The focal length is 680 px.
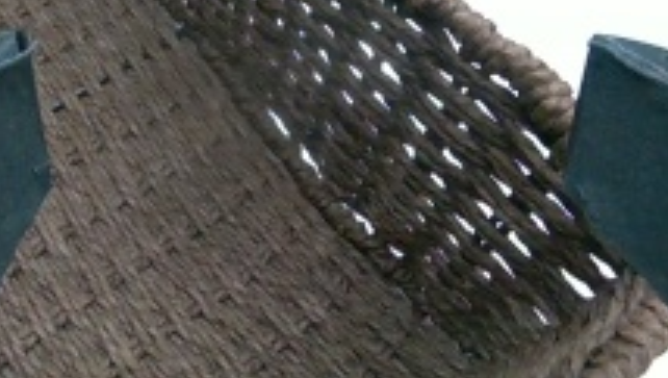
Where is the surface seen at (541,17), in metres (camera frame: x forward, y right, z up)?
(0.347, 0.104, 0.087)

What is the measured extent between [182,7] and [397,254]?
5.43 inches

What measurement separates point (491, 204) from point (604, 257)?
0.109ft

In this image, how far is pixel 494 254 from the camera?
0.21 m

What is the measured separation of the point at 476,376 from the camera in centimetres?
24.4

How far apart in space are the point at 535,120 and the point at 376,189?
8.0cm

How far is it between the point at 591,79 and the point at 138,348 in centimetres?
17.8

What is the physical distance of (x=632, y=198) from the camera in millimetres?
93

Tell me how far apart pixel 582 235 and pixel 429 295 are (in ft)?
0.26

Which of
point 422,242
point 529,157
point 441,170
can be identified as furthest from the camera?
point 422,242

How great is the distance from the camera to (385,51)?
0.648 ft

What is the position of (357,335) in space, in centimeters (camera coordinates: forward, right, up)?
(24.5, 0.7, -5.1)

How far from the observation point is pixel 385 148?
22.4 cm

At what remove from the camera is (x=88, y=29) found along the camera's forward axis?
28.3 centimetres

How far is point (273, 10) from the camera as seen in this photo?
0.23m

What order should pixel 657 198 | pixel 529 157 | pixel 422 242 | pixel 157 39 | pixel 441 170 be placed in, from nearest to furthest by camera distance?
pixel 657 198 → pixel 529 157 → pixel 441 170 → pixel 422 242 → pixel 157 39

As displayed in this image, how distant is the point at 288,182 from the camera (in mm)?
268

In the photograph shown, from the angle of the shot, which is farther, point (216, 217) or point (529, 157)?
point (216, 217)

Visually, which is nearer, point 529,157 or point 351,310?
point 529,157

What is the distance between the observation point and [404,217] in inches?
9.31

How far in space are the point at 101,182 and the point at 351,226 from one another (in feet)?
0.32

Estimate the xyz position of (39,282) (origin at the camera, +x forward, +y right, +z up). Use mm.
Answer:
(229, -102, -32)

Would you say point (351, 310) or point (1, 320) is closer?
point (1, 320)
